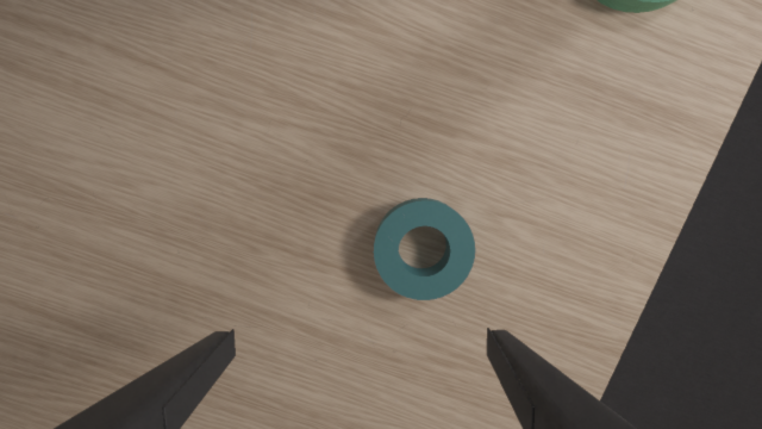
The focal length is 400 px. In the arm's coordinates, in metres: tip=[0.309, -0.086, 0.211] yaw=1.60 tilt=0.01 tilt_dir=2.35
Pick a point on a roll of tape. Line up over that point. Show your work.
Roll of tape: at (437, 273)
Spot straight below the gripper: (373, 248)
Gap right in the image ≈ 0.041 m
Gap up in the image ≈ -0.012 m
Image right, in the arm's axes = (cos(yaw), sin(yaw)) = (cos(1.60), sin(1.60)) = (-0.029, 1.000)
Image up, in the arm's axes = (-sin(yaw), cos(yaw)) = (-1.000, -0.029)
Move = gap right × image right + gap up × image up = 0.041 × (-0.029, 1.000) + (-0.012) × (-1.000, -0.029) = (0.011, 0.041) m
Target = tip + move = (0.309, -0.086) + (0.011, 0.041) = (0.320, -0.045) m
Length of the move = √(0.011² + 0.041²) = 0.042 m
Lined up before moving (within 0.02 m)? 0.042 ≥ 0.02, so no
